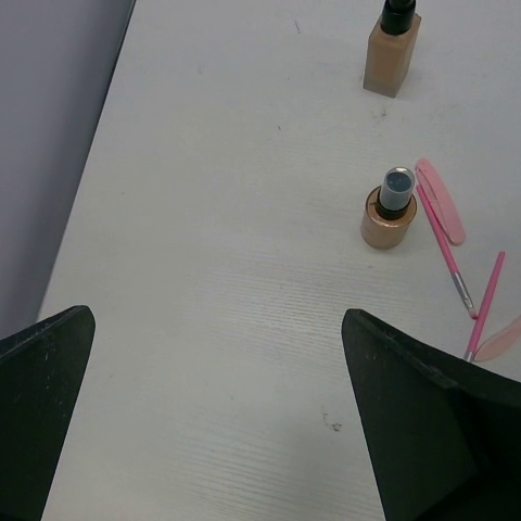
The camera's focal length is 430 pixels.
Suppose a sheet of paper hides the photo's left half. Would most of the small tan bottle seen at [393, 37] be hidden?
no

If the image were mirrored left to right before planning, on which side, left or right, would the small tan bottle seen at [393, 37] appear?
left

